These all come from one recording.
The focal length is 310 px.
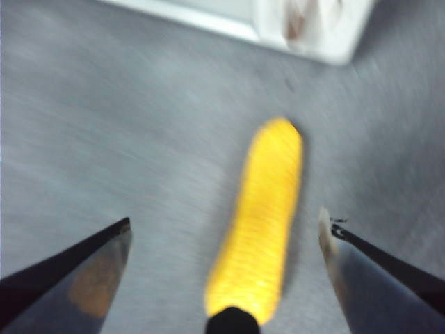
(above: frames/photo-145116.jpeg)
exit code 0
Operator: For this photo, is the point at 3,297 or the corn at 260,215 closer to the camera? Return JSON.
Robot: {"estimate": "point at 3,297"}
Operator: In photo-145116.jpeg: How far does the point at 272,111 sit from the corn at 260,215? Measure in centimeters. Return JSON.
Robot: {"estimate_cm": 8.2}
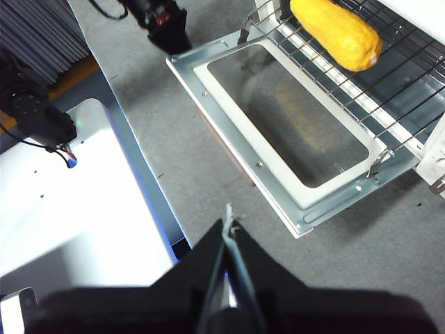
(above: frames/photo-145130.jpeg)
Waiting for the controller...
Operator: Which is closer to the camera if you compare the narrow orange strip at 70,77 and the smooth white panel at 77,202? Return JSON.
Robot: {"estimate": "smooth white panel"}
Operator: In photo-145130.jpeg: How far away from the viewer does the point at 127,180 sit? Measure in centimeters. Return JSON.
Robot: {"estimate_cm": 46.2}
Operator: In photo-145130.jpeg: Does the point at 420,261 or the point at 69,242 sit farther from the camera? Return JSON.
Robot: {"estimate": "point at 69,242"}
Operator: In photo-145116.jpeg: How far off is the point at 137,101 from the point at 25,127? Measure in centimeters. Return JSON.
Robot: {"estimate_cm": 9.4}
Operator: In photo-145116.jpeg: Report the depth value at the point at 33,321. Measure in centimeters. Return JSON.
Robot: {"estimate_cm": 7.3}
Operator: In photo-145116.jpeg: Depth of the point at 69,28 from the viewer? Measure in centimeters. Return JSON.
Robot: {"estimate_cm": 27.7}
